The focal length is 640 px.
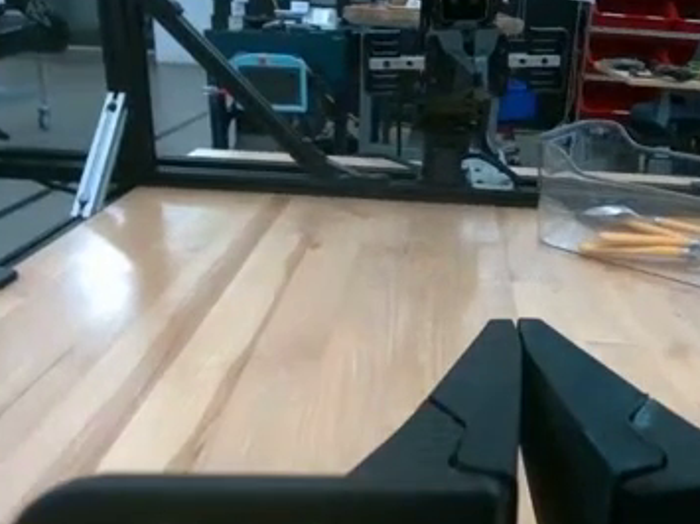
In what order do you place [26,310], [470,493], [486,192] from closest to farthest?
1. [470,493]
2. [26,310]
3. [486,192]

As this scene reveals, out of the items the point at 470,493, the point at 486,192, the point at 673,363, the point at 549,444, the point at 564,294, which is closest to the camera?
the point at 470,493

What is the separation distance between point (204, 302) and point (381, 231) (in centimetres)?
20.3

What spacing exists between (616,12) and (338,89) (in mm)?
1746

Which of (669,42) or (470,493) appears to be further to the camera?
(669,42)

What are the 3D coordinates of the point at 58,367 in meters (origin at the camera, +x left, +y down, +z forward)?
(0.167, 0.061, 0.405)

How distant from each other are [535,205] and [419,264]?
0.217 m

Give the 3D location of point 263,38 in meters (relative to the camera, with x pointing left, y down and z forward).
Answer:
(0.354, -0.939, 2.722)

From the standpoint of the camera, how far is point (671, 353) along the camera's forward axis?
42.2 centimetres

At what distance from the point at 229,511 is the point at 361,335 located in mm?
407

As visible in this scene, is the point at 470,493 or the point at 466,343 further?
the point at 466,343

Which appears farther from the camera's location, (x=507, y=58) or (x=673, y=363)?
(x=507, y=58)

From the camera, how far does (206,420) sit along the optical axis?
14.19 inches

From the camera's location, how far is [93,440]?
0.347m

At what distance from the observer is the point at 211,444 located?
342 mm

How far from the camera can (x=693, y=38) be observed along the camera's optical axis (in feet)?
10.597

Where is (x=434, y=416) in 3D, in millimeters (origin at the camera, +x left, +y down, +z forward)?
(-9, 17, 70)

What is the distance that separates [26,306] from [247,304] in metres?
0.144

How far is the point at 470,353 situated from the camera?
0.090m

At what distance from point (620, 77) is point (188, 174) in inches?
114.44

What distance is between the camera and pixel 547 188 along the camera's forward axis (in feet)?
1.923

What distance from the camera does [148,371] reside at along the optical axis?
1.321 feet

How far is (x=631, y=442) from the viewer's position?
0.200 feet
